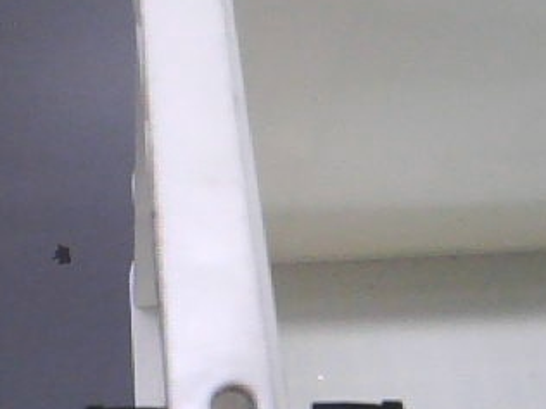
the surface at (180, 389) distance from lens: 105 mm.
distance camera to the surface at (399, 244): 615 mm.
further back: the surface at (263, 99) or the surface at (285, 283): The surface at (285, 283).
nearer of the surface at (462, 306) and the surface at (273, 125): The surface at (273, 125).
